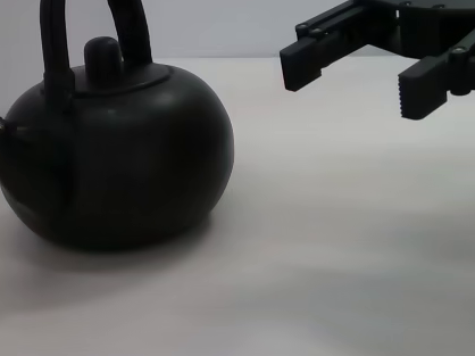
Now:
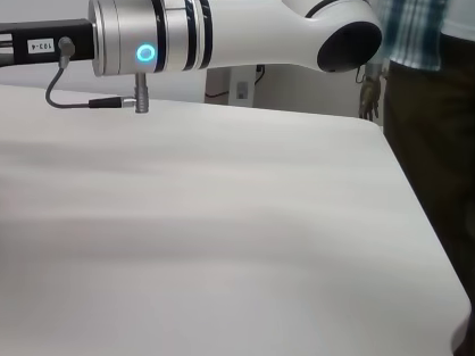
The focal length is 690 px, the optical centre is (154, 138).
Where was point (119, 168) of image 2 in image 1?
[388, 123]
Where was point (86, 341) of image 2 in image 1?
[372, 293]
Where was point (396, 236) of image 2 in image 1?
out of view
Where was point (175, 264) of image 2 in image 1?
out of view
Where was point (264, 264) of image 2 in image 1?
out of view
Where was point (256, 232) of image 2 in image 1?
out of view
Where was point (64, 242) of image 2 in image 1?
[331, 194]
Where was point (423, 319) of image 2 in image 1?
out of view
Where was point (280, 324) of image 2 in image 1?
out of view
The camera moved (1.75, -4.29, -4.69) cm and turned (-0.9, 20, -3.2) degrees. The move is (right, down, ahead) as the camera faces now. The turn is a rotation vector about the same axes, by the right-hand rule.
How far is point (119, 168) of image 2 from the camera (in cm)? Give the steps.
In image 1: (388, 123)
Lens distortion: small
Corrected for the turn = (388, 123) rotated by (0.9, -20, 3.2) degrees = (140, 119)
Parallax in y = 119 - 168 = -49 px
Pixels from centre = 119 - 138 = -19 px
Depth = (focal length · move down - pixels from centre · move ahead) / parallax = (690 · (-4.29) - (-19) · (-4.69)) / (-49) = (-2960.1 - 89.11) / (-49) = -3049.21 / (-49) = 62.2 cm
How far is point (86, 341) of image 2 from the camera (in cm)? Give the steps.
In image 1: (372, 293)
Lens distortion: small
Corrected for the turn = (372, 293) rotated by (0.9, -20, 3.2) degrees = (116, 280)
Parallax in y = 280 - 341 = -61 px
Pixels from centre = 280 - 138 = 142 px
Depth = (focal length · move down - pixels from centre · move ahead) / parallax = (690 · (-4.29) - 142 · (-4.69)) / (-61) = (-2960.1 - (-665.98)) / (-61) = -2294.12 / (-61) = 37.6 cm
